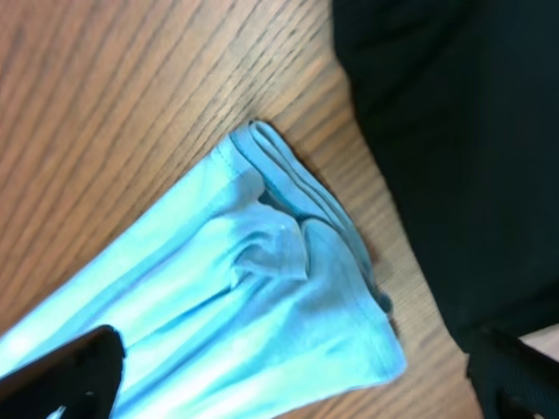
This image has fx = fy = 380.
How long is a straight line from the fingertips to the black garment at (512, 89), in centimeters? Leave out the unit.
16.2
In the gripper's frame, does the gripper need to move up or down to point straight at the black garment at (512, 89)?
up
